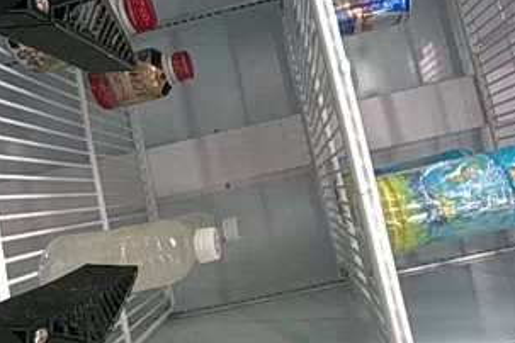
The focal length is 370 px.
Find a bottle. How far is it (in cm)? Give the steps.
Location: (123, 89)
Endpoints: (95, 99), (190, 56)
Apparent span = sqrt((190 - 95)**2 + (99 - 56)**2) = 104 px
Actual span ~ 13.1 cm
Distance = focal length * actual span / apparent span = 370 * 13.1 / 104 = 46.6 cm
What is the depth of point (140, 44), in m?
0.633
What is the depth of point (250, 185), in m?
0.616
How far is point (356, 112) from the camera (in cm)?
25.8
